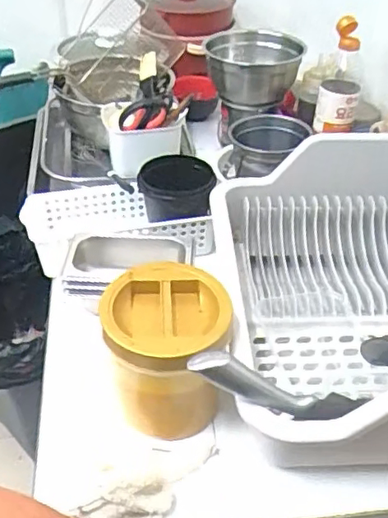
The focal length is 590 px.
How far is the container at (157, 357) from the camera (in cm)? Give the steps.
Endpoints: (164, 261), (164, 439)
True span ~ 20.0 cm
Span in pixels = 439 - 261 = 178 px
Distance from the camera = focal length * true span / span in pixels = 590 * 20.0 / 178 = 66.3 cm
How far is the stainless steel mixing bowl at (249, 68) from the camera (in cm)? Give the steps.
Endpoints: (204, 51), (306, 51)
True span ~ 18.8 cm
Span in pixels = 306 - 204 = 102 px
Distance from the camera = focal length * true span / span in pixels = 590 * 18.8 / 102 = 108.7 cm
